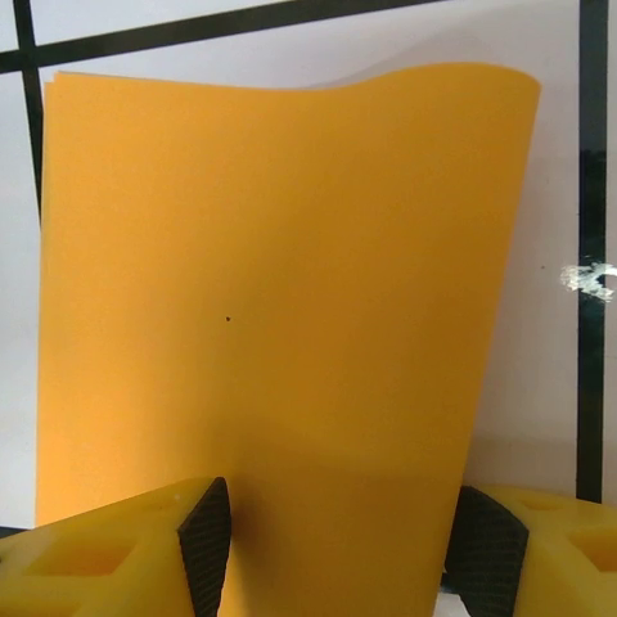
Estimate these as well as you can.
[request] distance gripper fingertips→the thin orange-yellow paper sheet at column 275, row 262? In mm, please. Digits only.
[reply] 46
